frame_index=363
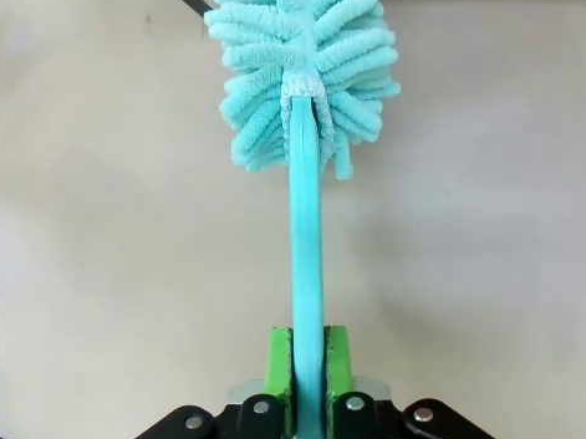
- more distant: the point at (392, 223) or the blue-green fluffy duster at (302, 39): point at (392, 223)
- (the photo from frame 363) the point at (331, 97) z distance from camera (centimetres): 14.2
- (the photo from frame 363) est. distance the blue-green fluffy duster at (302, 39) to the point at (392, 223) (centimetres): 17.8
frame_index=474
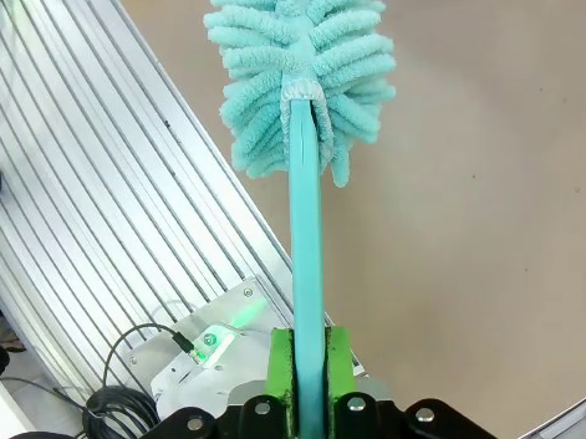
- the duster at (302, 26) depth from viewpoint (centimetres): 13.1
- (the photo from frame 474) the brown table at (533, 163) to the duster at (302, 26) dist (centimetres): 31.8
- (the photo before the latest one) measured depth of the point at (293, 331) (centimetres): 12.8
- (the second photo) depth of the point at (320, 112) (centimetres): 13.4
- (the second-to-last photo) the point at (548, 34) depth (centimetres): 25.5
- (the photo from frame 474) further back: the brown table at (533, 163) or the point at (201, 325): point at (201, 325)
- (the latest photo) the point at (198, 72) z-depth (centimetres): 38.5
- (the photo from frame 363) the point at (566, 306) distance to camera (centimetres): 25.0
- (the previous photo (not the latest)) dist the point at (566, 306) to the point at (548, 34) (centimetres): 18.3
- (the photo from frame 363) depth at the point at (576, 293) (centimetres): 24.9
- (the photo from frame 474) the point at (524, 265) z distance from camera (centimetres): 38.5
